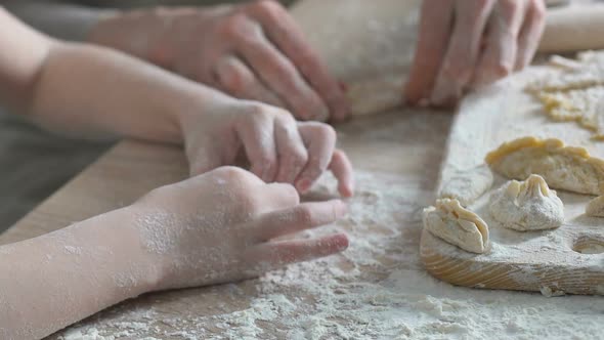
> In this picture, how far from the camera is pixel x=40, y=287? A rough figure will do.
That's 63 cm.
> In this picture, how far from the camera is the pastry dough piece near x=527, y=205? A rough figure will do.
That's 66 cm.
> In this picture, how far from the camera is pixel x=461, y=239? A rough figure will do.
That's 65 cm.
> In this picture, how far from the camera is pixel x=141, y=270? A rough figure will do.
That's 66 cm.
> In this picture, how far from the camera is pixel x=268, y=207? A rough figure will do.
That's 70 cm.
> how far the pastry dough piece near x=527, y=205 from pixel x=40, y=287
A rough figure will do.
Roughly 28 cm in a straight line.
